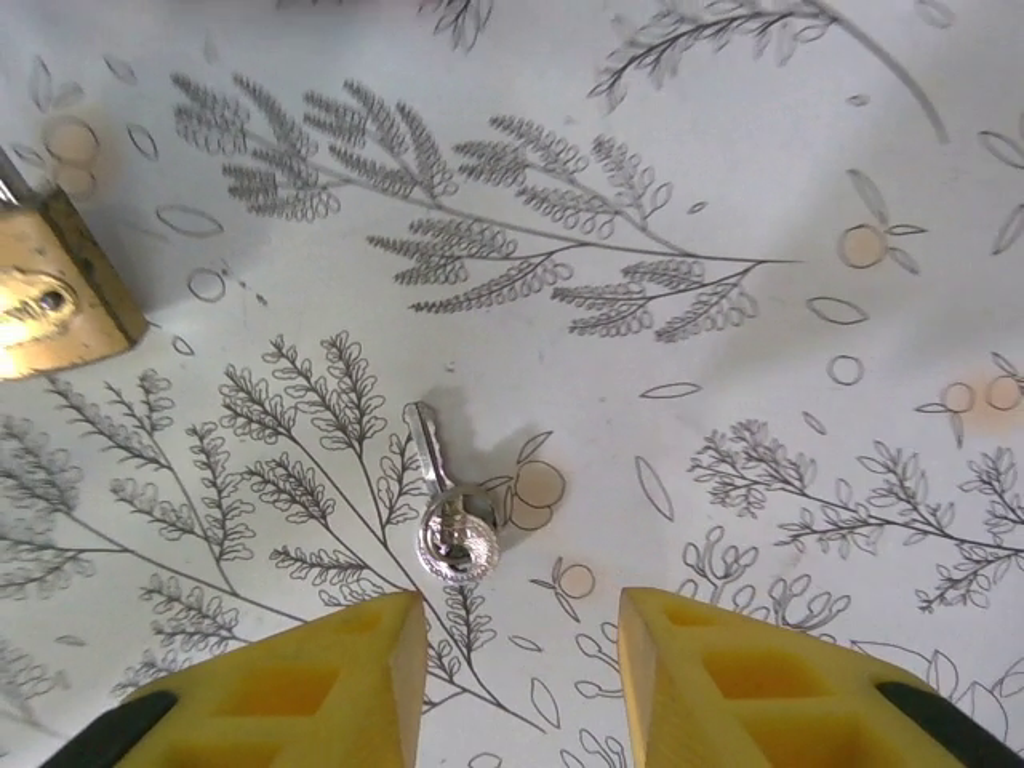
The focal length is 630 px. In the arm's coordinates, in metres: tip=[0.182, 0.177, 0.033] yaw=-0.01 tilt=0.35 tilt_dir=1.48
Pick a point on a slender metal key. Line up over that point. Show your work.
Slender metal key: pixel (456, 548)
Going straight down, the gripper lands at: (518, 561)
Error right in the image ≈ -0.011 m
Error up in the image ≈ 0.004 m
Image right, in the arm's axes = (cos(yaw), sin(yaw)) = (cos(-0.01), sin(-0.01)) = (1.000, -0.010)
Image up, in the arm's axes = (-sin(yaw), cos(yaw)) = (0.010, 1.000)
Move = error right × image right + error up × image up = -0.011 × (1.000, -0.010) + 0.004 × (0.010, 1.000) = (-0.011, 0.004) m
Target = tip + move = (0.182, 0.177) + (-0.011, 0.004) = (0.171, 0.181) m
Distance to move = √((-0.011)² + 0.004²) = 0.012 m
Lined up to begin with (within 0.02 m)? 0.012 < 0.02, so yes
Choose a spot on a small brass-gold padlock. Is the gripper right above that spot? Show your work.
Small brass-gold padlock: pixel (69, 312)
Going straight down, the gripper lands at: (518, 561)
Error right in the image ≈ -0.067 m
Error up in the image ≈ 0.047 m
Image right, in the arm's axes = (cos(yaw), sin(yaw)) = (cos(-0.01), sin(-0.01)) = (1.000, -0.010)
Image up, in the arm's axes = (-sin(yaw), cos(yaw)) = (0.010, 1.000)
Move = error right × image right + error up × image up = -0.067 × (1.000, -0.010) + 0.047 × (0.010, 1.000) = (-0.067, 0.048) m
Target = tip + move = (0.182, 0.177) + (-0.067, 0.048) = (0.115, 0.225) m
Distance to move = √((-0.067)² + 0.048²) = 0.082 m
Lined up (within 0.02 m)? 0.082 ≥ 0.02, so no
